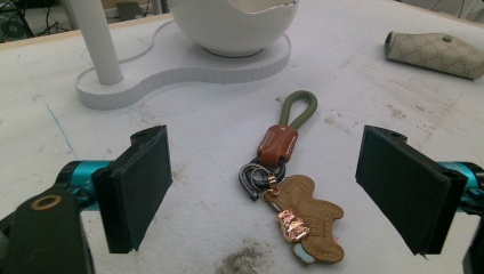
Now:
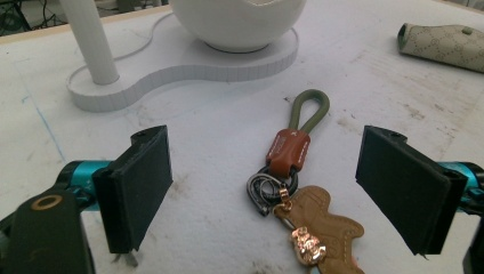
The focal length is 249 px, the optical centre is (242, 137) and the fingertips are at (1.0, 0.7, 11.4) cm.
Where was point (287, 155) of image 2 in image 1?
[276, 148]
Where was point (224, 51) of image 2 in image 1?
[221, 56]
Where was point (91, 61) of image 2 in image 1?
[99, 63]
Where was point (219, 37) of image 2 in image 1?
[216, 42]
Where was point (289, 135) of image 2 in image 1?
[279, 130]
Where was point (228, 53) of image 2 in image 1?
[225, 57]
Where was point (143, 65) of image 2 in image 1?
[145, 68]
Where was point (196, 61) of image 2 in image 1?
[195, 64]
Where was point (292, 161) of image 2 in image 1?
[281, 153]
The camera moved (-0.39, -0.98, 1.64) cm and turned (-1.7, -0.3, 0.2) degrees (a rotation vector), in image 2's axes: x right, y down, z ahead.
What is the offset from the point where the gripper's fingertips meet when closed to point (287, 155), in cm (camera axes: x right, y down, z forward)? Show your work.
Match in image 1: (276, 148)
Lens distortion: small
Corrected for the turn = (276, 148) rotated by (1.7, 0.3, -0.2) degrees = (277, 140)
Disparity in y = 140 - 155 = -15 px
Pixels from centre = 140 - 137 = 3 px
Depth = (focal length × move down - pixels from centre × move ahead) / disparity = (249 × (-0.98) - 3 × 1.64) / (-15) = (-244.02 - 4.92) / (-15) = -248.94 / (-15) = 16.6 cm
Right of the camera = (x - centre x) × depth / focal length = (287 - 242) × 16.6 / 249 = 3.0 cm
Down from the camera = (y - centre y) × depth / focal length = (155 - 137) × 16.6 / 249 = 1.2 cm
From the fingertips = (right, down, depth) - fingertips = (3.0, 1.2, 16.6) - (1.0, 0.7, 11.4) = (2.0, 0.5, 5.2) cm
Would closing now pinch that exact spot? no
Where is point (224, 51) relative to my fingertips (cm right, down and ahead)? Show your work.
Match in image 1: (221, 56)
Lens distortion: small
Corrected for the turn = (221, 56) rotated by (1.7, 0.3, -0.2) degrees = (222, 48)
Disparity in y = 48 - 51 = -3 px, too small to triangulate
Estimated depth ≈ 25.2 cm
Right of the camera = (x - centre x) × depth / focal length = (224 - 242) × 25.2 / 249 = -1.8 cm
Down from the camera = (y - centre y) × depth / focal length = (51 - 137) × 25.2 / 249 = -8.7 cm
From the fingertips = (right, down, depth) - fingertips = (-1.8, -8.7, 25.2) - (1.0, 0.7, 11.4) = (-2.8, -9.4, 13.8) cm
Would closing now pinch that exact spot? no
